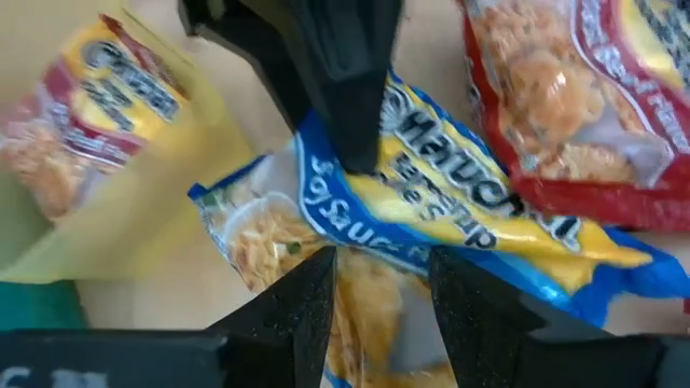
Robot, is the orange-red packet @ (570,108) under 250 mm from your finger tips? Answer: yes
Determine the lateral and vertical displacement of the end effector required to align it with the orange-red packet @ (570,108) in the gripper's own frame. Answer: right by 78 mm and up by 42 mm
